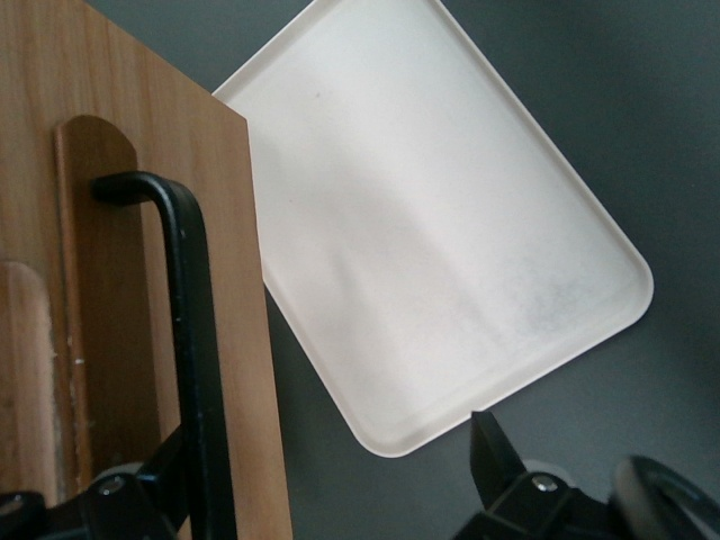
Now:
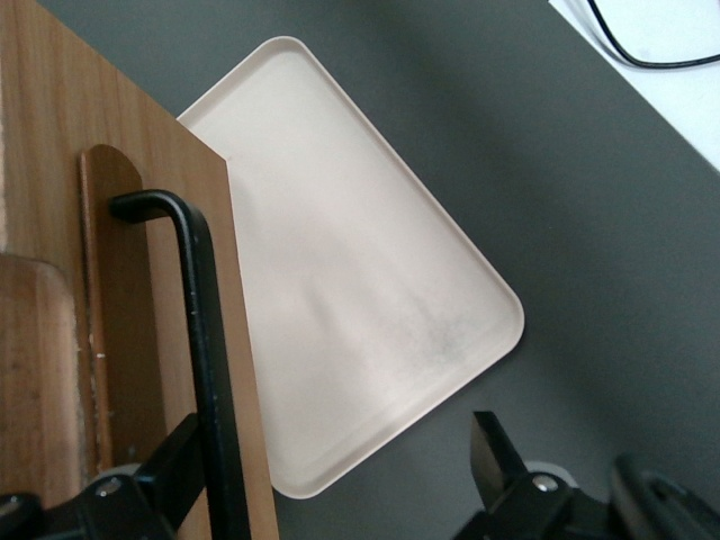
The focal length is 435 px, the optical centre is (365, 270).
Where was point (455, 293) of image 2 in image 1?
[570, 254]
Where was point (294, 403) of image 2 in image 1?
[382, 361]
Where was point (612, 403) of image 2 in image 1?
out of view
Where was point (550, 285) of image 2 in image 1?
[688, 250]
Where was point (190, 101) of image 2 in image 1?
[273, 29]
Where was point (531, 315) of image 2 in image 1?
[663, 283]
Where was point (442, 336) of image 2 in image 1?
[552, 302]
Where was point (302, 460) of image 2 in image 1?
[388, 420]
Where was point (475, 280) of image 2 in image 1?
[595, 241]
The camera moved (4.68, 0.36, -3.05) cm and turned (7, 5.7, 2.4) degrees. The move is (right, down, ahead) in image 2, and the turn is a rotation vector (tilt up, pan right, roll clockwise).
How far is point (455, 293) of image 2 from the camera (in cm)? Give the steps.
Same point in image 1: (570, 254)
Lens distortion: small
Without the rotation = (570, 254) rotated by (-7, -5.7, -2.4) degrees = (520, 299)
Parallax in x = 520 - 455 = 65 px
Pixels from centre = 520 - 365 = 155 px
Depth = (focal length × move right - pixels from centre × move ahead) / parallax = (435 × 4.68 - 155 × (-3.05)) / 65 = (2035.8 - (-472.75)) / 65 = 2508.55 / 65 = 38.6 cm
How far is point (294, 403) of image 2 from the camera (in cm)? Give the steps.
Same point in image 1: (382, 361)
Lens distortion: small
Without the rotation = (382, 361) rotated by (-7, -5.7, -2.4) degrees = (344, 418)
Parallax in x = 344 - 294 = 50 px
Pixels from centre = 344 - 365 = -21 px
Depth = (focal length × move right - pixels from centre × move ahead) / parallax = (435 × 4.68 - (-21) × (-3.05)) / 50 = (2035.8 - 64.05) / 50 = 1971.75 / 50 = 39.4 cm
